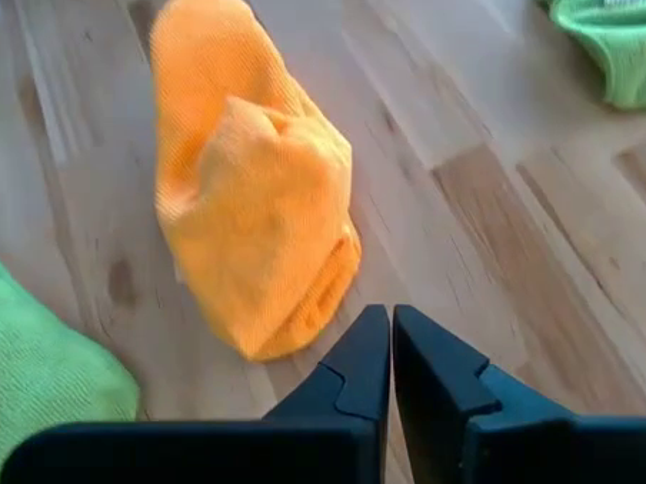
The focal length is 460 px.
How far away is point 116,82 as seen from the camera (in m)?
0.352

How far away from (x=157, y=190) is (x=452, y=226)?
0.167m

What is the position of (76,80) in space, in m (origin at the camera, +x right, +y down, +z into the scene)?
(-0.186, -0.123, 0.362)

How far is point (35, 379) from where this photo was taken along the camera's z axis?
241 millimetres

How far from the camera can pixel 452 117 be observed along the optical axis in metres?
0.279

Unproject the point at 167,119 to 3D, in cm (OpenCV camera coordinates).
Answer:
(-8.9, -7.1, 27.5)

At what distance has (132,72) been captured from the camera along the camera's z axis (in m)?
0.352

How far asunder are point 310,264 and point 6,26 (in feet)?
1.193

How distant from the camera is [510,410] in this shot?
59 millimetres

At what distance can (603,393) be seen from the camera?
213 millimetres

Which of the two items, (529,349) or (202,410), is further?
(202,410)

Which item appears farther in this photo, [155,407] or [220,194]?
[155,407]

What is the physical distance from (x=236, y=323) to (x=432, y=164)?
0.144 m

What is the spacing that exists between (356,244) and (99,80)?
0.802ft

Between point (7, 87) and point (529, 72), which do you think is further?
point (7, 87)

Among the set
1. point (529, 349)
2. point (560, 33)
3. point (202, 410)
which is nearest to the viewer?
point (529, 349)

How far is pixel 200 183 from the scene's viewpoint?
24.0cm

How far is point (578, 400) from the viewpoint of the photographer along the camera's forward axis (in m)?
0.215

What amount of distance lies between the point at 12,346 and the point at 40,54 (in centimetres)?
24.9

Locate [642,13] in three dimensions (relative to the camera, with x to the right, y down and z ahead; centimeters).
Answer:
(17.2, -12.3, 23.8)

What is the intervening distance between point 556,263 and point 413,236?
7.7 centimetres

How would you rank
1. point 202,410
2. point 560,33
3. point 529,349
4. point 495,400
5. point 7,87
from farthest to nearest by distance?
point 7,87, point 560,33, point 202,410, point 529,349, point 495,400

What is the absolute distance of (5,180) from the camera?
345 millimetres
